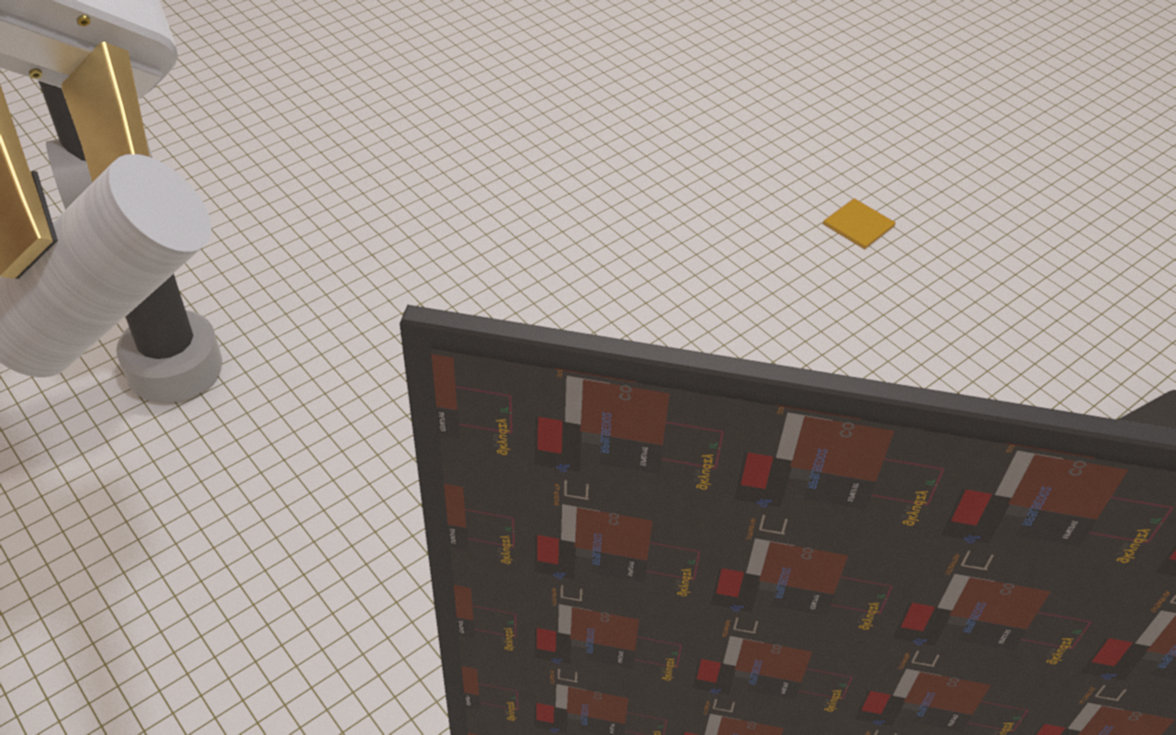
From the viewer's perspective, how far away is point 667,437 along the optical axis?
13.50 inches

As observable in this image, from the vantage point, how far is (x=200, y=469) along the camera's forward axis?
80.6 cm

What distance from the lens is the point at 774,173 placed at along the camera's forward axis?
105.2 cm

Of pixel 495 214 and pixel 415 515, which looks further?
pixel 495 214

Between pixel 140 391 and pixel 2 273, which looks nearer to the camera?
pixel 2 273

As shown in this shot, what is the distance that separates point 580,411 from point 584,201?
2.274ft

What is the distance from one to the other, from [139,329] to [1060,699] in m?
0.642

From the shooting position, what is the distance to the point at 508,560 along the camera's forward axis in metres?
0.410

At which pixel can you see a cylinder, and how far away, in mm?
(100,264), 372 mm

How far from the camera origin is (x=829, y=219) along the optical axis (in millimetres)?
1004

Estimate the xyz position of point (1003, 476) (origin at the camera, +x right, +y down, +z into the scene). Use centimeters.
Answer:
(11.8, 3.1, 32.7)

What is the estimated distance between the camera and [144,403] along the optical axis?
2.769 feet

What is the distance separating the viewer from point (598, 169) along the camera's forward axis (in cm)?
104.7

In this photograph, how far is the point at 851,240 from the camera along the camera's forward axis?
991 mm

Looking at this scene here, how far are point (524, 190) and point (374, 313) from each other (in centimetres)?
19.4

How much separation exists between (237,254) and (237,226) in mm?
36

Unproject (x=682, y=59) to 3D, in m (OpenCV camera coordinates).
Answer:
(0.096, -0.314, 1.172)

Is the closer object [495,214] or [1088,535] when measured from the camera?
[1088,535]
